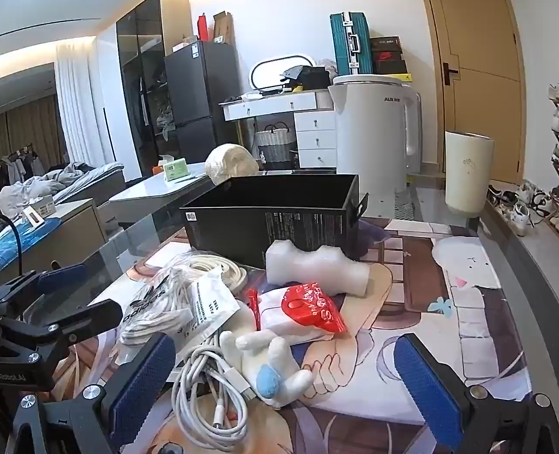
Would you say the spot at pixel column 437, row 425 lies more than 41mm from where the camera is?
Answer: yep
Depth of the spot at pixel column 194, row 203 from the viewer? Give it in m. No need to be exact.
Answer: 0.30m
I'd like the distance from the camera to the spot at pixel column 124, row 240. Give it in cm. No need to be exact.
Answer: 43cm
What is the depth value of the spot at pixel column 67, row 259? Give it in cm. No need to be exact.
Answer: 59cm
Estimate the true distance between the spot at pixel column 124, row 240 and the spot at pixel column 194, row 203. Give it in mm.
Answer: 233mm
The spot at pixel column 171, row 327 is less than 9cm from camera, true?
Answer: nope
